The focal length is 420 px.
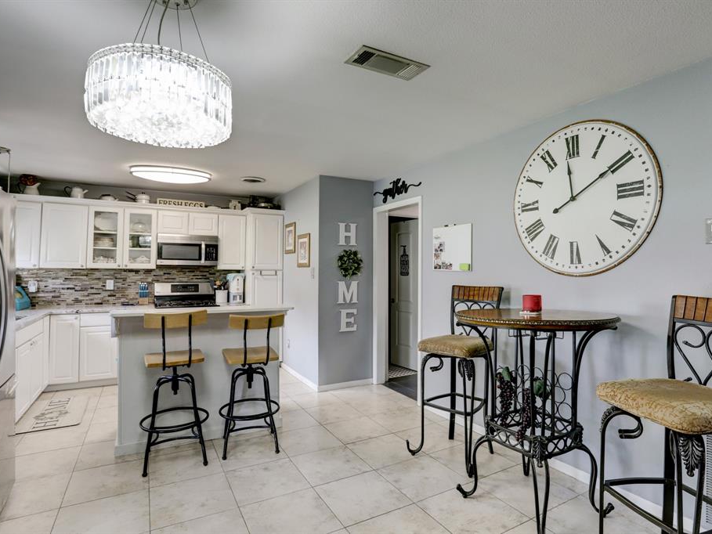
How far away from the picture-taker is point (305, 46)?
2.04 metres

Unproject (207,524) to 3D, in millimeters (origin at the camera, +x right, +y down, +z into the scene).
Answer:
(-782, 1360, 2239)

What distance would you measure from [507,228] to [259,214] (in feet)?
11.7

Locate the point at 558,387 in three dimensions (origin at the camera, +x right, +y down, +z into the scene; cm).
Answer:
(138, 83, 285)

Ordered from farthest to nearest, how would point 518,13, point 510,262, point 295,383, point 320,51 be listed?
point 295,383, point 510,262, point 320,51, point 518,13

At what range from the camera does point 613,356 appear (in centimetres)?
250

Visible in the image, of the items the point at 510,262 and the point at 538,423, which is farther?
the point at 510,262

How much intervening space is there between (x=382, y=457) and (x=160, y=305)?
3657 mm

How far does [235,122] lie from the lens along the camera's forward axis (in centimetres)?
309

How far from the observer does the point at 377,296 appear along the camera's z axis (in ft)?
16.1

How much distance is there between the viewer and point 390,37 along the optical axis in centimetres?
196

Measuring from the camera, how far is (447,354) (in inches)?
110

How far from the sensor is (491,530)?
85.3 inches

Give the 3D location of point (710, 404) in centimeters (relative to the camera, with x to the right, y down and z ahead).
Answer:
(126, 49, 147)

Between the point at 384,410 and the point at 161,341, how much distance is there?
2094mm

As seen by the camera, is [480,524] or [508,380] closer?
[480,524]

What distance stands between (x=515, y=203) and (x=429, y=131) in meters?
0.86

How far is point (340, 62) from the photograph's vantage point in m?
2.19

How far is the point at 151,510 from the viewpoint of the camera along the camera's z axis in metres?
2.36

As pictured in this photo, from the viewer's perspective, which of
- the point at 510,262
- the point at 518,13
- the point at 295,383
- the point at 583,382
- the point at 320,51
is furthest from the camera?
the point at 295,383

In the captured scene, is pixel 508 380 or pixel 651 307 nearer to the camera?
pixel 651 307

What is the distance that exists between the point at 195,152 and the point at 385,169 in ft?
6.12

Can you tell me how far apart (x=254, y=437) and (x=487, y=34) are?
10.5 ft
